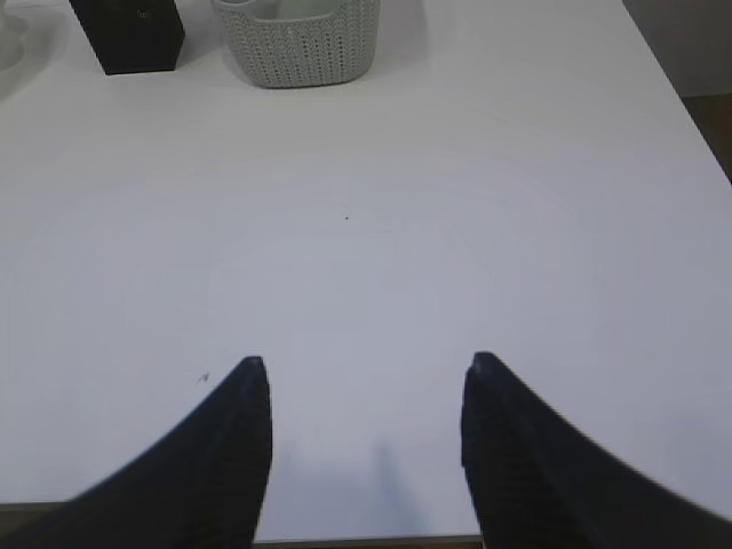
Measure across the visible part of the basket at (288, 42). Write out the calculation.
True span: about 13.2 cm
Edges: (229, 44), (374, 44)
Span in pixels = 374 - 229 = 145 px
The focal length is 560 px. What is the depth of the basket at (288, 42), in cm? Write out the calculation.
Depth = focal length * true span / span in pixels = 560 * 13.2 / 145 = 51.0 cm
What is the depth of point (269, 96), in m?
0.539
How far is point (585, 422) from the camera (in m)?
0.328
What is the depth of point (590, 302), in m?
0.377
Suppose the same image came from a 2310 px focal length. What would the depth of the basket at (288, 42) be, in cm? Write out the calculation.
Depth = focal length * true span / span in pixels = 2310 * 13.2 / 145 = 210.3 cm
